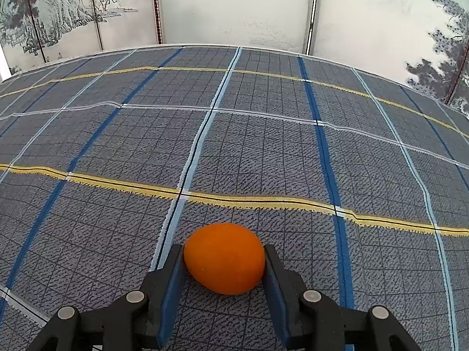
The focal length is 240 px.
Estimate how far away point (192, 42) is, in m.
0.668
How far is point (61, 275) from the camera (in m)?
0.115
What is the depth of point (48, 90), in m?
0.300
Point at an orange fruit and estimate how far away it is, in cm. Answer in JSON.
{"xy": [223, 255], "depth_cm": 9.6}
